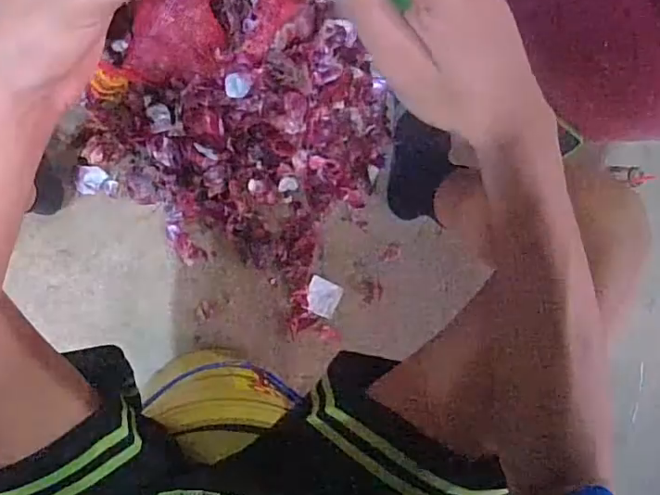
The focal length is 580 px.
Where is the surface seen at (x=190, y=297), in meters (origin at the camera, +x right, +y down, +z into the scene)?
(-0.198, 0.072, 0.803)

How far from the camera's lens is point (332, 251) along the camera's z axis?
849mm

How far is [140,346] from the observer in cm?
80.1

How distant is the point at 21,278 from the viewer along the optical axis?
0.76m

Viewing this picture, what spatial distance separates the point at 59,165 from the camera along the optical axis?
0.74 m

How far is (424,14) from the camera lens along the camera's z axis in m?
0.23

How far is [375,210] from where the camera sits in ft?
2.81

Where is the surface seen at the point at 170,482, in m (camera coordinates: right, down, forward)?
(-0.126, 0.208, 0.461)

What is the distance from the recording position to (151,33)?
702 mm

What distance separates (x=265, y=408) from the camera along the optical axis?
55.5 centimetres

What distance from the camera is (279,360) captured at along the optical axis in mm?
835
